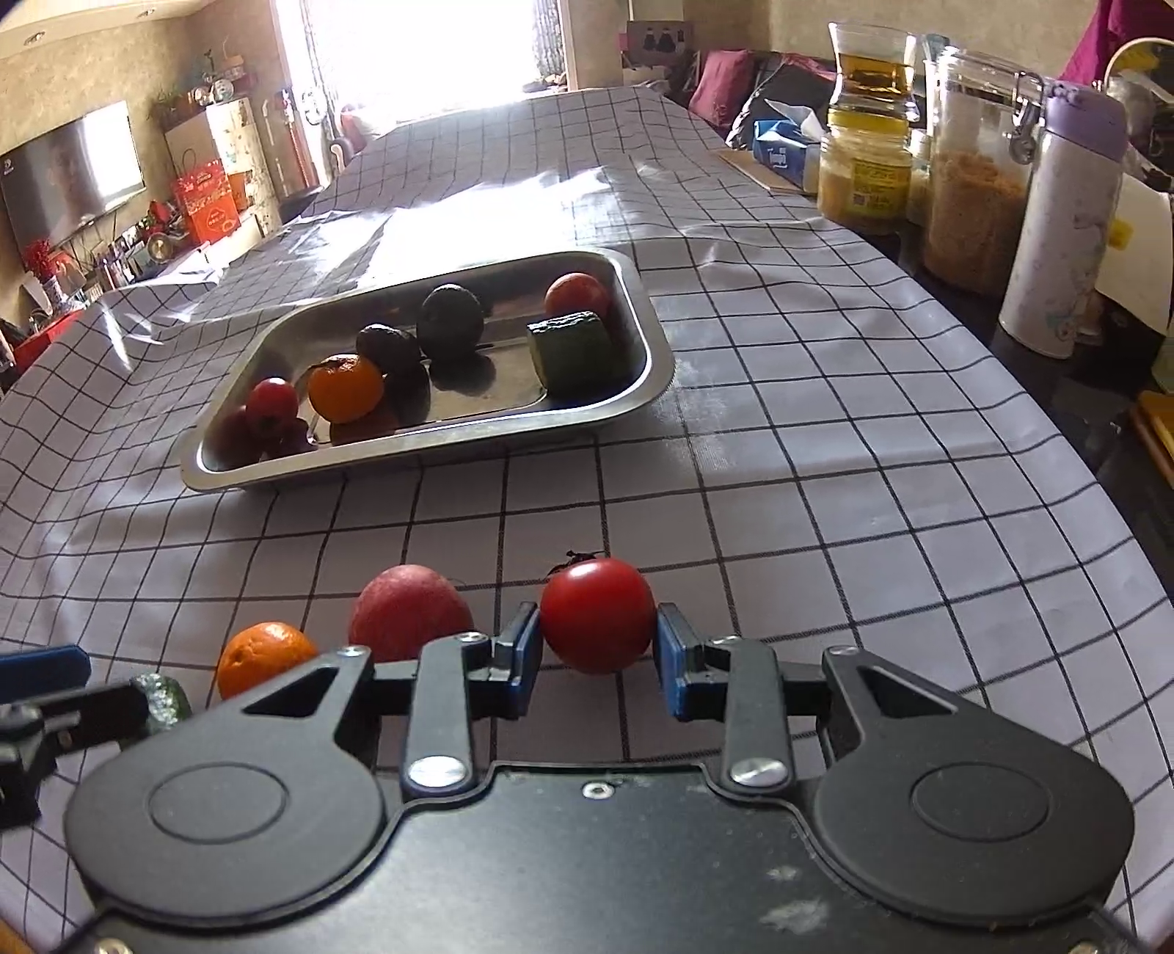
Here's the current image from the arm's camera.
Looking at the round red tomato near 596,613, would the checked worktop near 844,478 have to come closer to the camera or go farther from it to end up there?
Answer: closer
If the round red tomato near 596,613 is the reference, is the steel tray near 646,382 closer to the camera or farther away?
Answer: farther
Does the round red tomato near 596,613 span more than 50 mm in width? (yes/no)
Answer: No.
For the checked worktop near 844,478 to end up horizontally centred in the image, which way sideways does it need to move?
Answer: left
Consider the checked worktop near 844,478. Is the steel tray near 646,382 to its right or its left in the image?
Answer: left
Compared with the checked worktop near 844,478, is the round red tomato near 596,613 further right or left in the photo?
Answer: left
